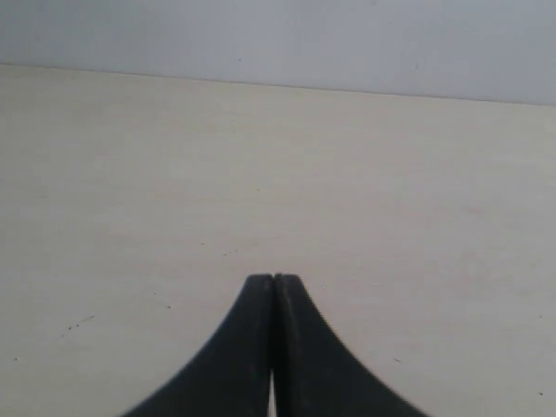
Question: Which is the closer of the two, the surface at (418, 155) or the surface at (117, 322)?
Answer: surface at (117, 322)

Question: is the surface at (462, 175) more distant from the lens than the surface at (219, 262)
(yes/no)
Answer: yes

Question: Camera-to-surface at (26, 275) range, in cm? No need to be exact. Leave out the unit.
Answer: 35

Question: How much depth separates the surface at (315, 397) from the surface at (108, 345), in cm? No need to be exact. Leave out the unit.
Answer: 24

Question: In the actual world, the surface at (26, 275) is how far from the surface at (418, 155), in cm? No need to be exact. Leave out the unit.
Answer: 42

